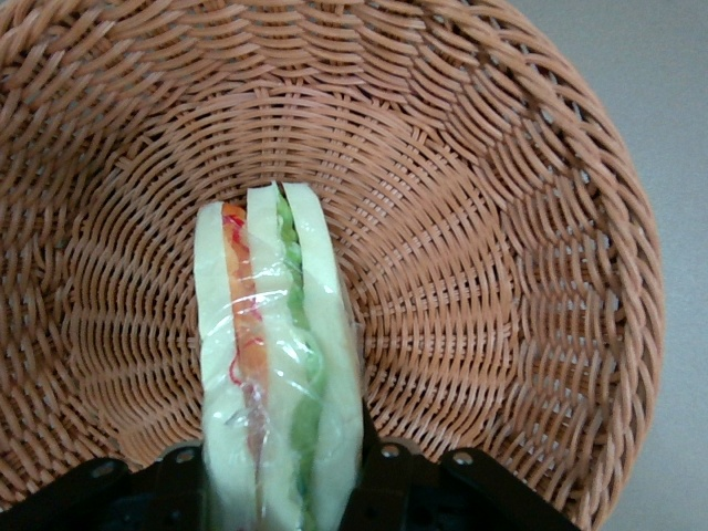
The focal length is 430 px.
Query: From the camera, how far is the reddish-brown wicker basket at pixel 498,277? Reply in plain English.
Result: Seen from the camera, the reddish-brown wicker basket at pixel 498,277 lies at a depth of 7.4 inches.
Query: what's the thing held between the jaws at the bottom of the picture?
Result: a wrapped sandwich
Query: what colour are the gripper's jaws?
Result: the gripper's jaws are black.
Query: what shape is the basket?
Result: the basket is round.
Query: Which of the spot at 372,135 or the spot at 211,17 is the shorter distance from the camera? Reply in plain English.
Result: In the depth comparison of the spot at 372,135 and the spot at 211,17, the closer one is the spot at 211,17.
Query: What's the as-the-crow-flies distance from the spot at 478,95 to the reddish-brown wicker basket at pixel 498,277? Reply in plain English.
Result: The direct distance between the spot at 478,95 and the reddish-brown wicker basket at pixel 498,277 works out to 3.0 inches.
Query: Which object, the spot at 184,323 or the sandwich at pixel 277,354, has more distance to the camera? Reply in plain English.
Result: Given the spot at 184,323 and the sandwich at pixel 277,354, the farther one from the lens is the spot at 184,323.
